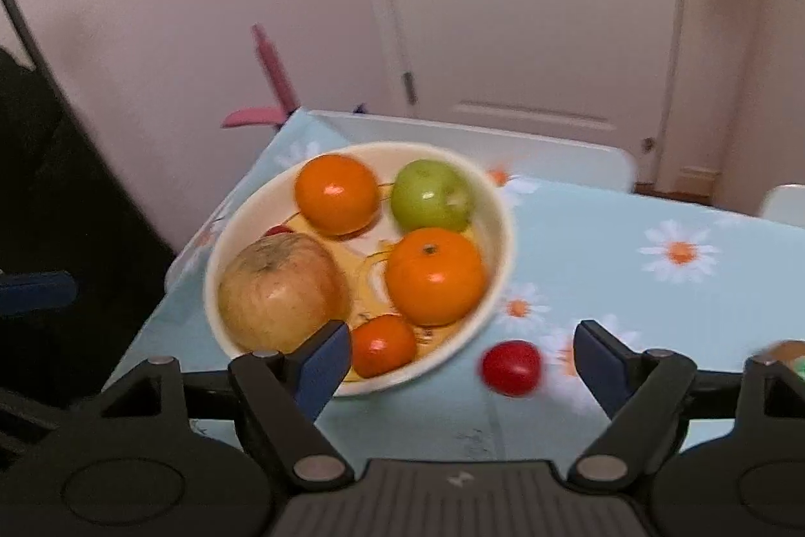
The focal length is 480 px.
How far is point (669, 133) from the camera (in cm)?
124.2
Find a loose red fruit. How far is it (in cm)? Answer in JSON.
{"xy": [511, 367], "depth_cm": 23.6}
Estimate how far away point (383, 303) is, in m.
0.291
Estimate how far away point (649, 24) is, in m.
1.037
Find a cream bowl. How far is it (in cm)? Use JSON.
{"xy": [504, 232], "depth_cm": 28.5}
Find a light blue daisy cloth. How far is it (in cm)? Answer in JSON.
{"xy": [645, 303], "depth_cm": 27.6}
